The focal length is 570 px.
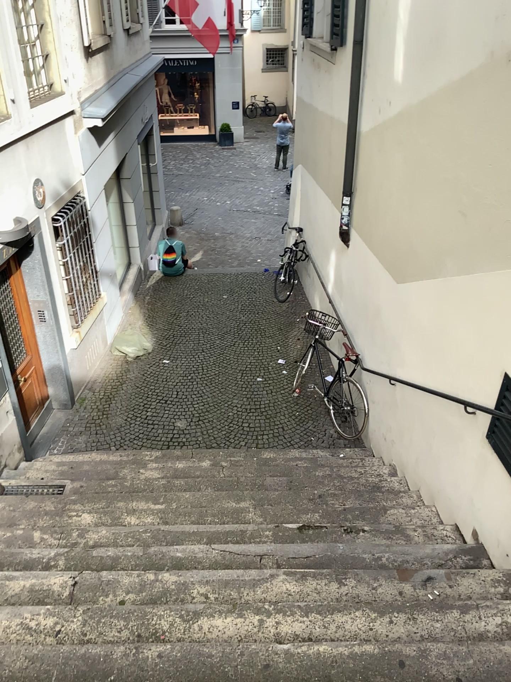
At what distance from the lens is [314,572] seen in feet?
9.89

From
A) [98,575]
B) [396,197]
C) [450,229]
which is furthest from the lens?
[396,197]

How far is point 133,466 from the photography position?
4.98 m

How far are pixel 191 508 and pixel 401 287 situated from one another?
96.2 inches

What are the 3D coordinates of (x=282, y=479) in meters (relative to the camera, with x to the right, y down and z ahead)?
(0.23, 1.20, 4.67)

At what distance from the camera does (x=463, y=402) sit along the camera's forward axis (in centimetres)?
364

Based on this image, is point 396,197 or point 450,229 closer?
point 450,229

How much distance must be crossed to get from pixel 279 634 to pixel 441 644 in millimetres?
686

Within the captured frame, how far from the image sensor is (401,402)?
4.73 meters

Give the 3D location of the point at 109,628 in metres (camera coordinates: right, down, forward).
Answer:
(-0.64, 1.30, 2.49)

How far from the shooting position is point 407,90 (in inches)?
171

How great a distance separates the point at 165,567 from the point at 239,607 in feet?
1.89

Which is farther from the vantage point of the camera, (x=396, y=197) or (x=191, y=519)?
(x=396, y=197)

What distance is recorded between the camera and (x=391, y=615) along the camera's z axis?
2.60 meters

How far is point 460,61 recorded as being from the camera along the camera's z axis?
3449 millimetres

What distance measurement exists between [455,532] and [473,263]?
5.63ft

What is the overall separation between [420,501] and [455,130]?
266 centimetres

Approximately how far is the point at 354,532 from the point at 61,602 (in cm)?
180

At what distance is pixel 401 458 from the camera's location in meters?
4.78

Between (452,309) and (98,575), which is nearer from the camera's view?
(98,575)

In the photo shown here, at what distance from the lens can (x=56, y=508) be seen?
402 centimetres

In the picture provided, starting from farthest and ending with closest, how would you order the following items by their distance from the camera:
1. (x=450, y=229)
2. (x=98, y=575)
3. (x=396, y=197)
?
(x=396, y=197) > (x=450, y=229) > (x=98, y=575)

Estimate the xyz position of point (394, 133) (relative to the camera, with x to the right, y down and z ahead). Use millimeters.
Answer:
(1169, -1677, 4742)
